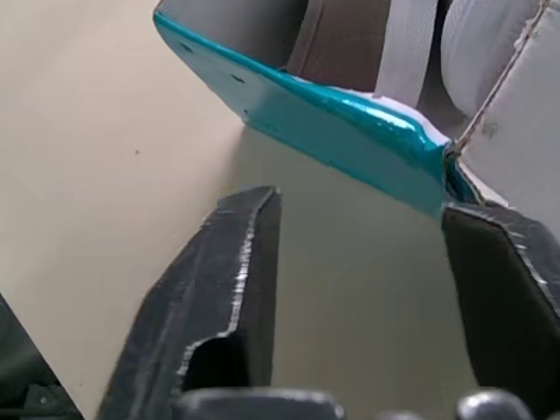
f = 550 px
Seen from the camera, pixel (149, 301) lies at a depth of 6.9 cm.
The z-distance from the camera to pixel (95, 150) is 25.9 cm.
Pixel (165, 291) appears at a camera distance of 7.0 cm.
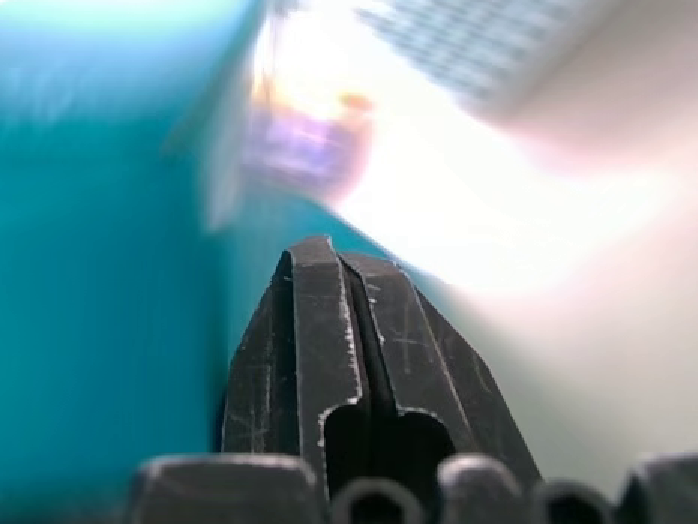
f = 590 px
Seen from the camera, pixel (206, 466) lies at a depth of 4.9 cm.
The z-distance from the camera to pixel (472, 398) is 6.5 cm.
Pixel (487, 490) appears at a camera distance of 5.4 cm.
